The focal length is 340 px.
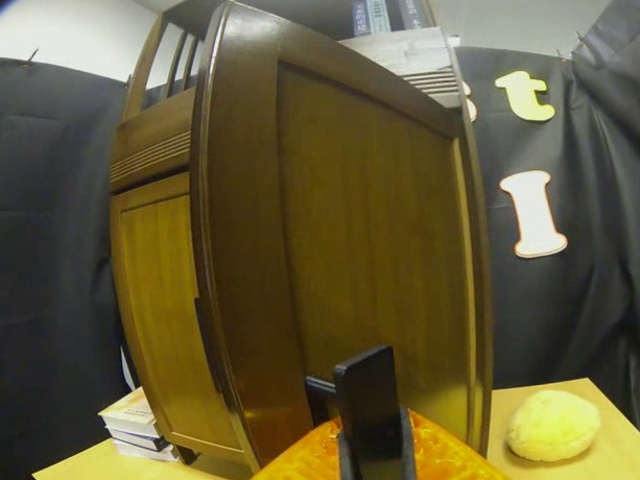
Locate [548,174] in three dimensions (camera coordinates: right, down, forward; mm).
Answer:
(748, -273, 921)

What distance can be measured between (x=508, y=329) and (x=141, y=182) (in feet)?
3.554

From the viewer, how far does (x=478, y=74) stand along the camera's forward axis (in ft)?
3.469

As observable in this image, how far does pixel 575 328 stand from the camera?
0.837 m

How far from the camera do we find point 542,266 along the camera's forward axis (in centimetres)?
89.9

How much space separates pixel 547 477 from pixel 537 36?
1.807 meters

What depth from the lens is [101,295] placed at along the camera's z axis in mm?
1014

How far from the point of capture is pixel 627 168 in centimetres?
65.4

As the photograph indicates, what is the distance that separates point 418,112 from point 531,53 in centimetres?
134.0

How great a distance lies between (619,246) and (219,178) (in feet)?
3.509

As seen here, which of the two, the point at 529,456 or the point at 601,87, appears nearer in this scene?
the point at 529,456

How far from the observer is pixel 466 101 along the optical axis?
0.318 meters

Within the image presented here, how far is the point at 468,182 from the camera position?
1.039ft

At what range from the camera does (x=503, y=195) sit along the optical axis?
0.967 metres

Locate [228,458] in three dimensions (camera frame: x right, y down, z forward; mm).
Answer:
(-177, 402, 438)

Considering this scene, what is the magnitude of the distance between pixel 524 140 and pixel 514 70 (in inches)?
15.34

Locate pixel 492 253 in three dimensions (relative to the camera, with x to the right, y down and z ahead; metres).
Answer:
(0.540, 0.039, 0.960)

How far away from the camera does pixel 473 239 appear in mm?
313

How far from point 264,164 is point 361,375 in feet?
0.358

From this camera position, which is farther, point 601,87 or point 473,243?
point 601,87

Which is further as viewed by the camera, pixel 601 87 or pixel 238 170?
pixel 601 87

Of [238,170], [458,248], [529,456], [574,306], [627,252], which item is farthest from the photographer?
[574,306]

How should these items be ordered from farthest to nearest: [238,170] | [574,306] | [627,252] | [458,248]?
[574,306]
[627,252]
[458,248]
[238,170]
